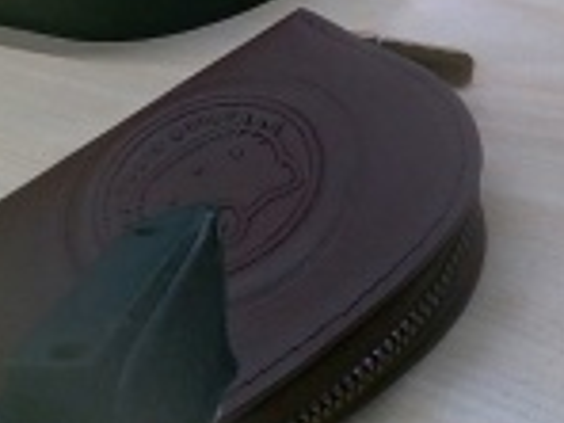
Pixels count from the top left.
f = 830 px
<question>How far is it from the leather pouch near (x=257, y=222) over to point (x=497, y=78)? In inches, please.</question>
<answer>3.1 inches</answer>
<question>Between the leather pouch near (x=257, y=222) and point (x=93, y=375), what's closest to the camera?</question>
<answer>Point (x=93, y=375)</answer>
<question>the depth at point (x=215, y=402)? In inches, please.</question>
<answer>3.8 inches</answer>
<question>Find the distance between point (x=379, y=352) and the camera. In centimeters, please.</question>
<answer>15.3 centimeters</answer>
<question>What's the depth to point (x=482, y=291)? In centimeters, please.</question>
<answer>16.9 centimeters</answer>
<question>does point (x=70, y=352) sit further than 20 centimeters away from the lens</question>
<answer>No</answer>
